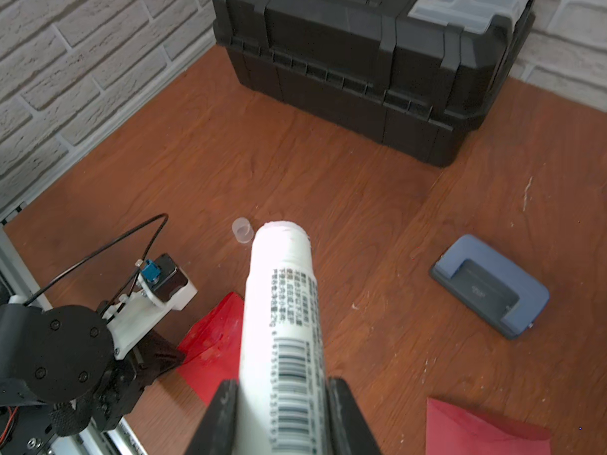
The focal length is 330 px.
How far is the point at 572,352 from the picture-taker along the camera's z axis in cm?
38.0

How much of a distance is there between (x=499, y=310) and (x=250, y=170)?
37.1cm

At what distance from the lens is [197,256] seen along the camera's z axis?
1.535 feet

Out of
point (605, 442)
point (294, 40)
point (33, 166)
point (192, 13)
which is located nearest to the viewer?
point (605, 442)

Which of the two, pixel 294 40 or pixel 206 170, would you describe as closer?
pixel 294 40

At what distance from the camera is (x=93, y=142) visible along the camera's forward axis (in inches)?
25.79

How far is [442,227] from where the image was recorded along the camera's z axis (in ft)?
1.491

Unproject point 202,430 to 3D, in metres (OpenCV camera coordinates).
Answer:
(-0.021, 0.038, 0.069)

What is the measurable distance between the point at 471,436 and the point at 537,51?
0.503 m

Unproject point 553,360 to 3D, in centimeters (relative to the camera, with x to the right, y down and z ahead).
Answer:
(26.5, 13.1, 37.8)

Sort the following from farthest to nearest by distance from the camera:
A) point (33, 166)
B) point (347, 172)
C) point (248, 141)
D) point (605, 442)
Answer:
point (33, 166) → point (248, 141) → point (347, 172) → point (605, 442)

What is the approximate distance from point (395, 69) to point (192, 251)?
0.345 metres

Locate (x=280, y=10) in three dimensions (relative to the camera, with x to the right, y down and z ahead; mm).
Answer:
(-30, -264, 422)

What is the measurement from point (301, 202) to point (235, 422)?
421mm

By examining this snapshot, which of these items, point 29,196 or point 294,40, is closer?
point 294,40

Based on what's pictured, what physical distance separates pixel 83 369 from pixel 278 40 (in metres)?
0.427

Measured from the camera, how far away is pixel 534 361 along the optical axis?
379 mm

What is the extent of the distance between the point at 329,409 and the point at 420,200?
0.429 metres

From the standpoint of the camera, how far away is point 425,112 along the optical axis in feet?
1.344

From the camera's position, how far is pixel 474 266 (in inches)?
15.35

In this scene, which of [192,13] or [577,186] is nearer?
[577,186]

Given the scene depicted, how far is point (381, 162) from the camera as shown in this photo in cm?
50.5

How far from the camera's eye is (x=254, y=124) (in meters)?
0.564
